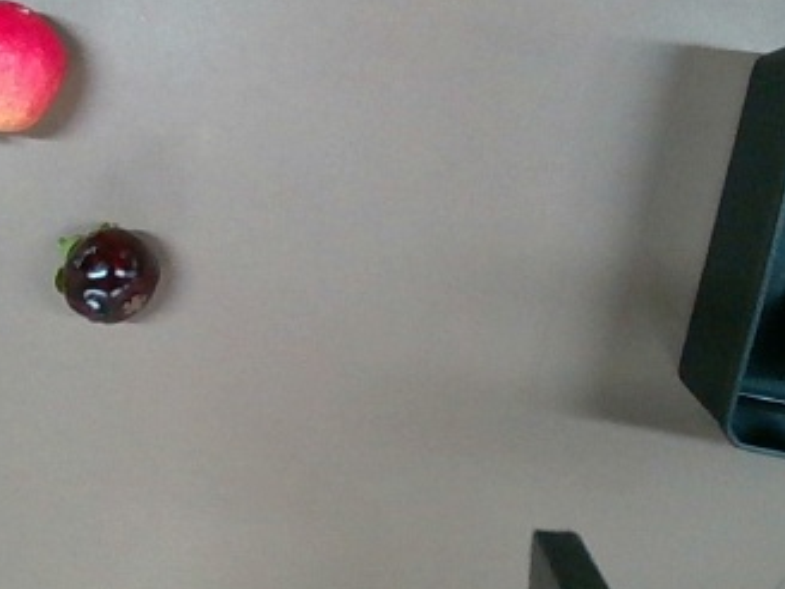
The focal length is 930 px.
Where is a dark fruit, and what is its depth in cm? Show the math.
Location: (106, 278)
Opposite edges: (58, 274), (159, 274)
Size in pixels = 159 − 58 = 101 px
Actual size ≈ 6.2 cm
Depth = focal length × actual size ÷ size in pixels = 930 × 6.2 ÷ 101 = 57.1 cm
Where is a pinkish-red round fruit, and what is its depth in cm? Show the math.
Location: (1, 63)
Opposite edges: (1, 1), (1, 132)
Size in pixels = 132 − 1 = 131 px
Actual size ≈ 7.8 cm
Depth = focal length × actual size ÷ size in pixels = 930 × 7.8 ÷ 131 = 55.4 cm
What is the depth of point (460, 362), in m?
0.619
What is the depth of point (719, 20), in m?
0.590
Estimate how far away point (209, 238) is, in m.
0.615
